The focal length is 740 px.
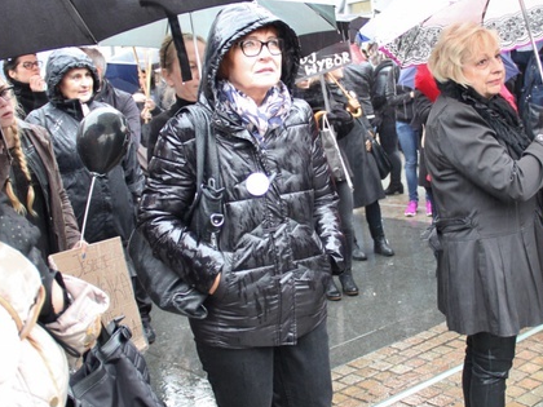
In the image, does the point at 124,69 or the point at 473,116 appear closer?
the point at 473,116

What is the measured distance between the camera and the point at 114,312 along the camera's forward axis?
3.07 meters

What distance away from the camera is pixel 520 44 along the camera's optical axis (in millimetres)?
4059

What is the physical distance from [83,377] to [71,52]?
297cm

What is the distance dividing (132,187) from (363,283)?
2.36 m

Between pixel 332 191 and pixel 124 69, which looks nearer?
pixel 332 191

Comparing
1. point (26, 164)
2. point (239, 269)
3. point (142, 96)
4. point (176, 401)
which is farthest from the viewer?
point (142, 96)

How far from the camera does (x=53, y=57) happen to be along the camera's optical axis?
4.61 metres

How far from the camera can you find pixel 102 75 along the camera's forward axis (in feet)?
19.6

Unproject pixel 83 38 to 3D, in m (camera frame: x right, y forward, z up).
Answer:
(-0.61, 2.45, 0.54)

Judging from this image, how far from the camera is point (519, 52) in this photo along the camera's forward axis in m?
8.21

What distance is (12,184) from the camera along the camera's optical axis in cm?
337

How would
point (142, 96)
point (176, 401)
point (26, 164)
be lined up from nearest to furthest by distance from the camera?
point (26, 164) < point (176, 401) < point (142, 96)

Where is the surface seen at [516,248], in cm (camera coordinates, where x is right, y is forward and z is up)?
(104, 309, -19)

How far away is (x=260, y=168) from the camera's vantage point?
9.02 ft

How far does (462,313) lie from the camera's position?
10.2 ft

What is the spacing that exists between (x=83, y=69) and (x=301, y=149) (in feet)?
7.15

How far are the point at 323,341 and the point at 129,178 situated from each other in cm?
273

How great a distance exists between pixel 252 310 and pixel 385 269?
171 inches

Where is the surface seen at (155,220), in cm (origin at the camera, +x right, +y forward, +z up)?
(-42, 276, -6)

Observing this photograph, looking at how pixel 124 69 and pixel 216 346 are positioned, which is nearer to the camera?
pixel 216 346

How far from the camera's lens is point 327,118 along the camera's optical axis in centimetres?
603

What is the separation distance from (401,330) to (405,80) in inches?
104
